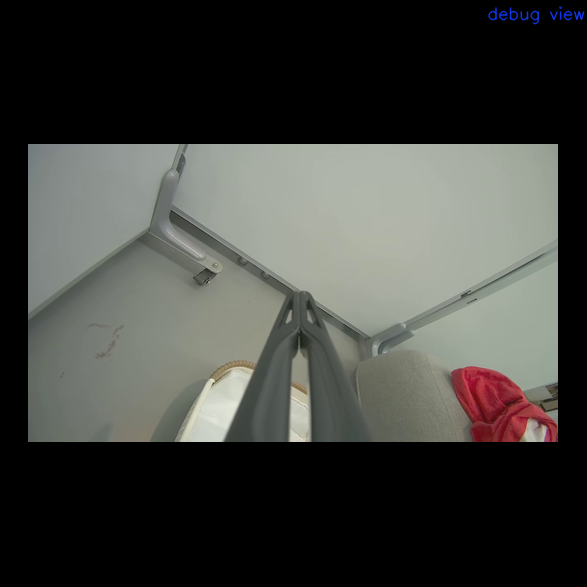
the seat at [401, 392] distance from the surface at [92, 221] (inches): 29.0
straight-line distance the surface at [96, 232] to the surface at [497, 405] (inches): 34.4
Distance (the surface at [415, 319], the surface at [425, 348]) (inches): 8.6
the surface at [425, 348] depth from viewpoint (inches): 36.4
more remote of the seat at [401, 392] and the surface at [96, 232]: seat at [401, 392]
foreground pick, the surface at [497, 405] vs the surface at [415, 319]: surface at [497, 405]
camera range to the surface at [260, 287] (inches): 30.2
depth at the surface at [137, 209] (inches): 15.9
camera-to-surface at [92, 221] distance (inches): 12.0
